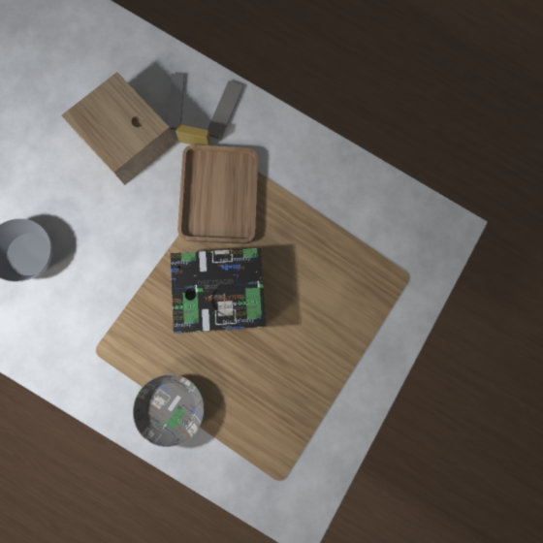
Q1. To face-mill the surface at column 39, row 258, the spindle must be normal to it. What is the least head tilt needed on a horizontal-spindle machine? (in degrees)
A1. 90 deg

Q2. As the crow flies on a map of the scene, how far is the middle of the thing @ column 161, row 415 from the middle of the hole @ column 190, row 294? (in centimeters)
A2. 18.3 cm

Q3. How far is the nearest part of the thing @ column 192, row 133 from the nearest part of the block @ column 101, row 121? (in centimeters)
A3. 0.7 cm

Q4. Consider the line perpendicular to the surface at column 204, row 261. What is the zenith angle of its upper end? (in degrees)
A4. 0 deg

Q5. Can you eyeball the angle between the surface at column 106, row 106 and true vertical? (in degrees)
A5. 90 deg

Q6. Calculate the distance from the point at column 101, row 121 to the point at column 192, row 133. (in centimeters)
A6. 14.7 cm

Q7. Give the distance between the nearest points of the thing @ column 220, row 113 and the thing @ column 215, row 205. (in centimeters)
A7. 1.9 cm

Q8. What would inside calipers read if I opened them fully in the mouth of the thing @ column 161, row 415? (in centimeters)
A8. 10.8 cm

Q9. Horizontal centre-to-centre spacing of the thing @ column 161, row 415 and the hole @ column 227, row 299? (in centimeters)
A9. 19.6 cm

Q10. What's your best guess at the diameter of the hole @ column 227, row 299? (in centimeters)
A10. 5.1 cm

